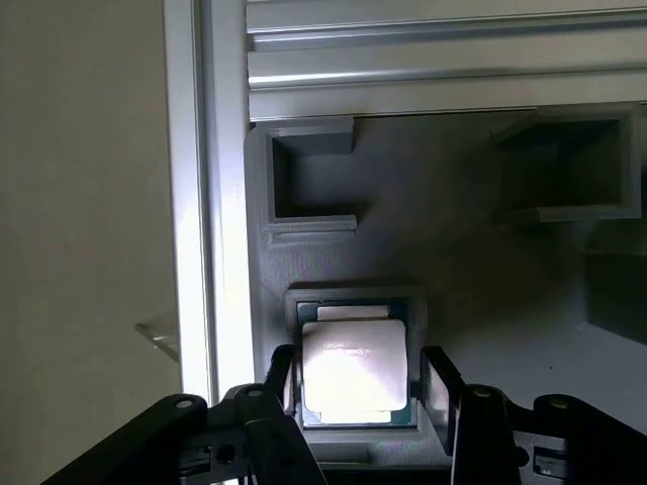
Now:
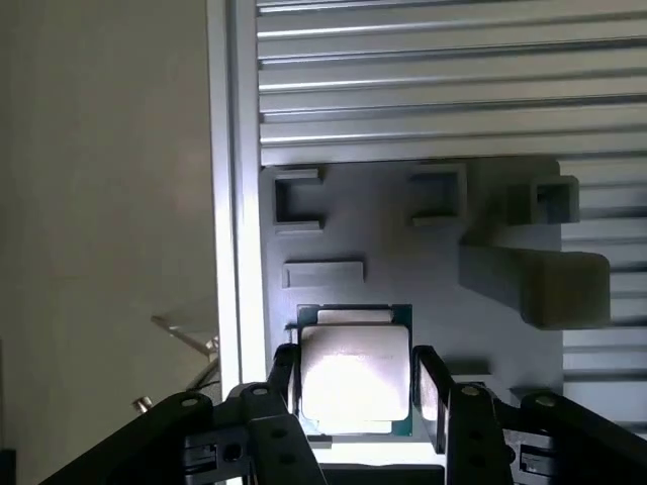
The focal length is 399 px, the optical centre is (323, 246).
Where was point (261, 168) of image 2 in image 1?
[249, 126]
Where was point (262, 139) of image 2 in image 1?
[251, 79]
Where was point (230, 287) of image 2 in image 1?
[200, 324]
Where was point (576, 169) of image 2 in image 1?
out of view
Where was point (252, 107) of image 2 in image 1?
[234, 25]
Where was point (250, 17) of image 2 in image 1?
out of view
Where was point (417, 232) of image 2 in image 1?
[512, 233]
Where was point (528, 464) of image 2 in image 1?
on the gripper
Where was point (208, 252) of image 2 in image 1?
hidden
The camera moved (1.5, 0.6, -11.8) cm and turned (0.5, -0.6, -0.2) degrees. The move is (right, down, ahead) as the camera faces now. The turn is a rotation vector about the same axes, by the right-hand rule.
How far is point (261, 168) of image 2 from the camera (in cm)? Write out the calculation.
Same point in image 1: (249, 126)
Lens distortion: small
Corrected for the turn = (249, 126) rotated by (-0.5, 0.6, 0.2) degrees = (254, 130)
Shift in y = 130 − 168 = -38 px
Pixels from centre = 130 − 246 = -116 px
Depth = (focal length × move down − pixels from centre × move ahead) ÷ shift = (399 × 0.6 − (-116) × (-11.8)) ÷ (-38) = (239.4 − 1368.8) ÷ (-38) = -1129.4 ÷ (-38) = 29.7 cm
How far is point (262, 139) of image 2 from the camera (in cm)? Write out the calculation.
Same point in image 1: (251, 79)
Lens distortion: small
Corrected for the turn = (251, 79) rotated by (-0.5, 0.6, 0.2) degrees = (256, 83)
Shift in y = 83 − 139 = -56 px
Pixels from centre = 83 − 246 = -163 px
Depth = (focal length × move down − pixels from centre × move ahead) ÷ shift = (399 × 0.6 − (-163) × (-11.8)) ÷ (-56) = (239.4 − 1923.4) ÷ (-56) = -1684 ÷ (-56) = 30.1 cm
